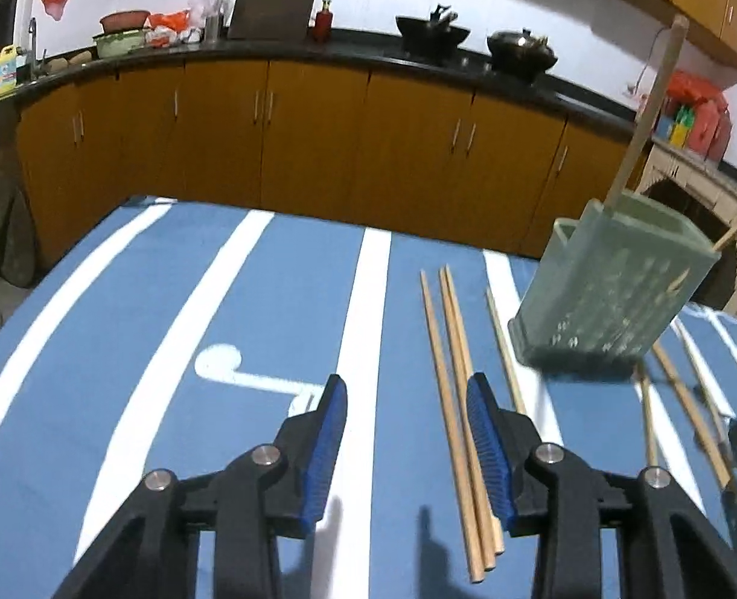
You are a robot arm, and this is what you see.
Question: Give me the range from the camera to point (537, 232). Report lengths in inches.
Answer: Roughly 58.5 inches from the viewpoint.

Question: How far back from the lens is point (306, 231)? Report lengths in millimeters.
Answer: Depth: 386 millimeters.

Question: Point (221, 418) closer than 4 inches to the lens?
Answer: No

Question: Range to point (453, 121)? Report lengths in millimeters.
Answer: Around 1230 millimeters.

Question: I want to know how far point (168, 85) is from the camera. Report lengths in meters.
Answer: It's 1.191 meters away.

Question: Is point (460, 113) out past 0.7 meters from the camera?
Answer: Yes

